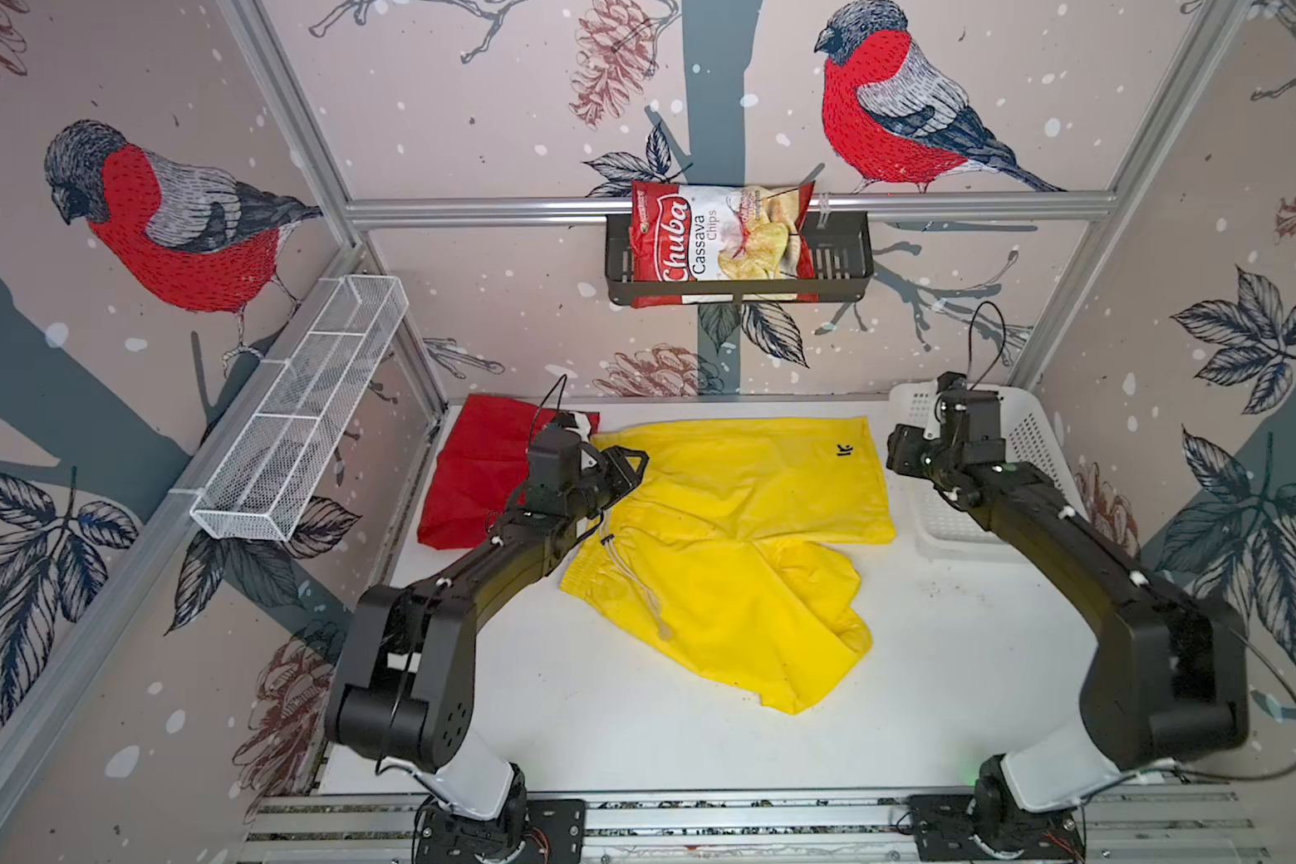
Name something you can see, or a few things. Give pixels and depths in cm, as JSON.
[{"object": "horizontal aluminium frame bar", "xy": [950, 209], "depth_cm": 96.7}, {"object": "red cassava chips bag", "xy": [681, 233], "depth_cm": 91.0}]
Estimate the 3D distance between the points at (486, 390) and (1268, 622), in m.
1.28
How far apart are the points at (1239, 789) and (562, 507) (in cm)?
93.7
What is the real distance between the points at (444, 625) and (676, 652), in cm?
46.4
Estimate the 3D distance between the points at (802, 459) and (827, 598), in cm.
29.0
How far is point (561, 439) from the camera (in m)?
0.74
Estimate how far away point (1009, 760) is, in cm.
65.1
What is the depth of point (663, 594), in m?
0.94
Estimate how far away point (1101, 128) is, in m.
0.89
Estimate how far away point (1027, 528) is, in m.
0.59
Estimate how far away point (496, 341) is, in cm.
118.8
